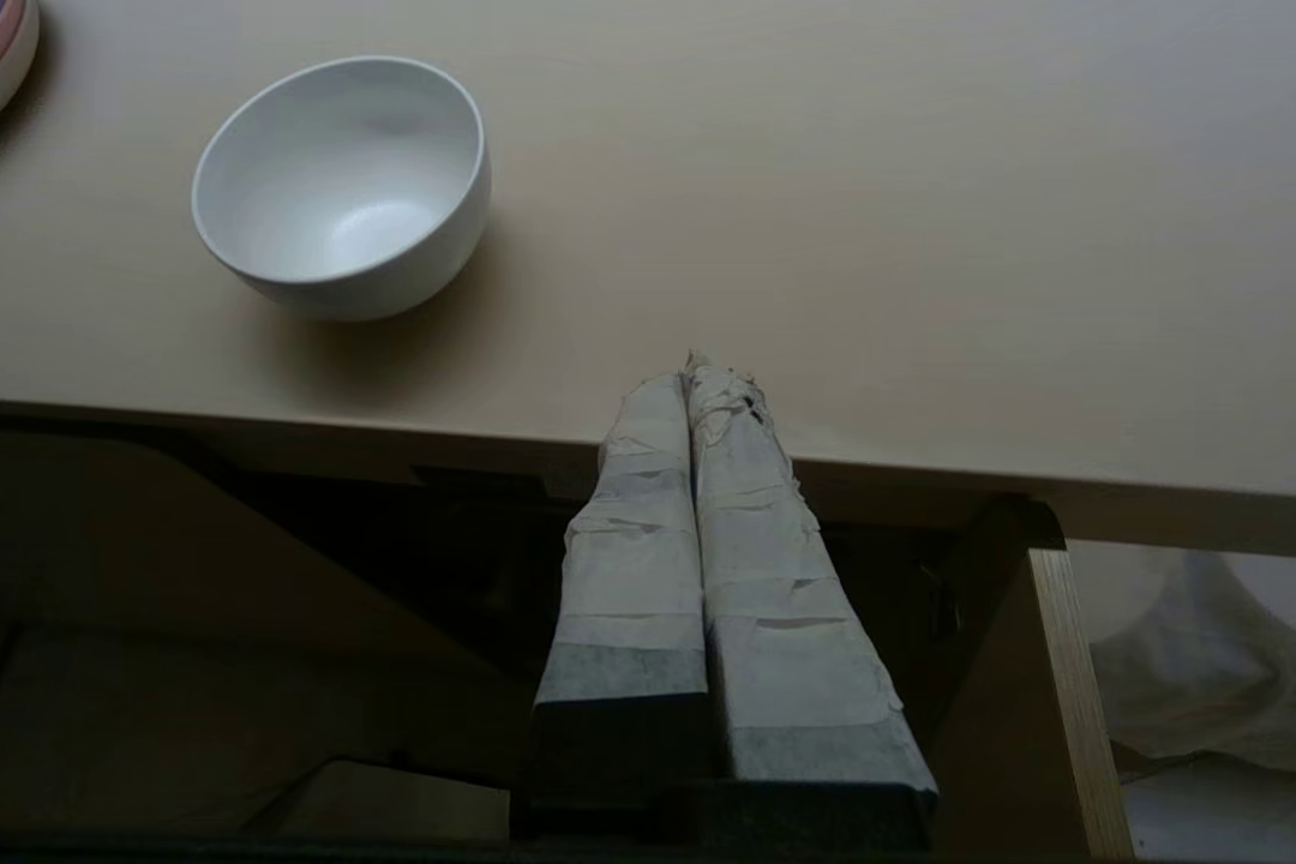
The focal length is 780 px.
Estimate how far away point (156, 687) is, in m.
1.196
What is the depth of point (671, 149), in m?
0.362
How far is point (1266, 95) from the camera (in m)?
0.347
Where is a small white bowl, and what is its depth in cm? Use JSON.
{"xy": [346, 172], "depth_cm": 35.3}
